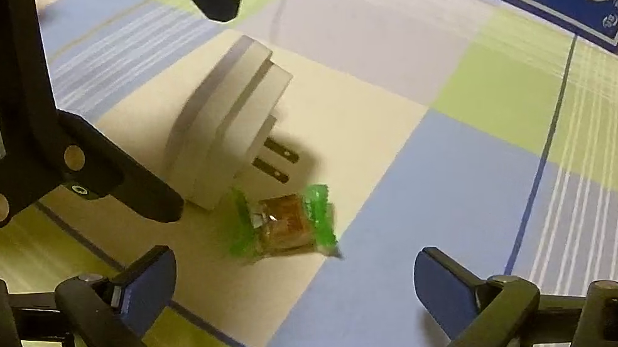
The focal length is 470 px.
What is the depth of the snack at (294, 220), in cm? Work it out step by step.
Physical span ≈ 3.9 cm
Edge pixels: (239, 221), (332, 220)
Apparent span = sqrt((332 - 239)^2 + (221 - 220)^2) = 93 px
Distance from the camera = focal length * physical span / apparent span = 470 * 3.9 / 93 = 19.7 cm
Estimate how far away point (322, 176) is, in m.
0.231
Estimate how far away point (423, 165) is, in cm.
24.0
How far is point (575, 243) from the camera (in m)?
0.208
